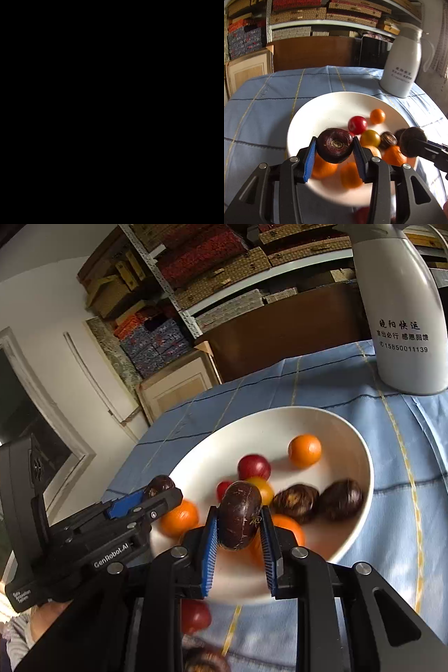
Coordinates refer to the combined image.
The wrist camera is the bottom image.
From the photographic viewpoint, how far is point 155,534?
0.225 m

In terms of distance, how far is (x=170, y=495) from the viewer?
178 mm

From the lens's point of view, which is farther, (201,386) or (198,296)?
(201,386)

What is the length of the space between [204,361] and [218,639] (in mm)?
1196

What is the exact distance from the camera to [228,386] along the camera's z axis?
57.1 cm

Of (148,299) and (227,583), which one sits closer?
(227,583)

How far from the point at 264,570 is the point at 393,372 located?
1.061ft

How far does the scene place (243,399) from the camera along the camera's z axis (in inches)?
18.25

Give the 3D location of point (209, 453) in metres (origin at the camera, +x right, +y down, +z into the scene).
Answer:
(-0.022, 0.008, 0.321)

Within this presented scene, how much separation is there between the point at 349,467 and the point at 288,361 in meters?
0.405

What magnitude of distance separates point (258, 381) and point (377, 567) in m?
0.457

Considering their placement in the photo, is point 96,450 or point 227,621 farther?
point 96,450

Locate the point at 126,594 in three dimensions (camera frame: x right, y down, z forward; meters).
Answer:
(-0.035, 0.050, 0.055)

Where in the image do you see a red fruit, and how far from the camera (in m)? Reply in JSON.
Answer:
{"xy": [195, 616], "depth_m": 0.134}

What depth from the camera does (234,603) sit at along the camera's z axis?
123 mm

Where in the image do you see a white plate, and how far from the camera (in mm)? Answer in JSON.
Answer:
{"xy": [352, 444], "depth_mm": 186}

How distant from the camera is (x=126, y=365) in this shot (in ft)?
4.651

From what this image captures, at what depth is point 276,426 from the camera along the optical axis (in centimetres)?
29.3

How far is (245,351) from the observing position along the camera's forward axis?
106.1cm
